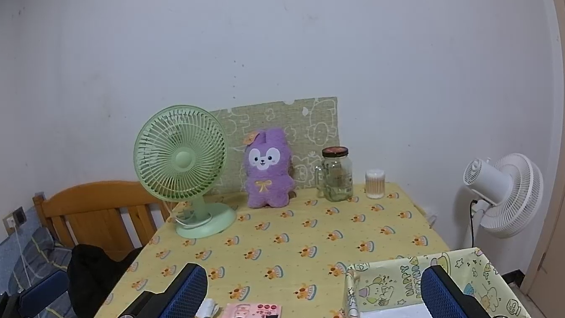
Operator: Rotate this picture by 180°. Which side is the white floor fan at pixel (509, 187) on relative to the purple plush bunny, left or right?
Robot: left
Operator: Looking from the camera, on which side of the green desk fan at pixel (179, 147) would you fail to find the purple plush bunny, right or left?
Robot: left
Operator: Suppose the lens is sharp at the distance of the purple plush bunny. Is the green desk fan at pixel (179, 147) blurry from being in front of the focus or behind the focus?
Robot: in front of the focus
Operator: Sweeping across the image from its right edge, which of the green desk fan at pixel (179, 147) or the white floor fan at pixel (509, 187) would the gripper draw level with first?
Robot: the white floor fan
